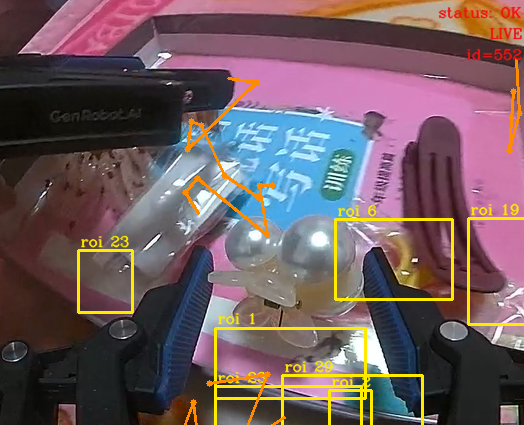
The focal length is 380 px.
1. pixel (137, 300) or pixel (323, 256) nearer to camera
pixel (323, 256)
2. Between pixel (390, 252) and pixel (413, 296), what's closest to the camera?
pixel (413, 296)
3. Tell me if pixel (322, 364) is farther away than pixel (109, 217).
no
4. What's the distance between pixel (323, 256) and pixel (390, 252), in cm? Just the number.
5.8
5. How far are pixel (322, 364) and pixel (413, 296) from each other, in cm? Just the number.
7.1
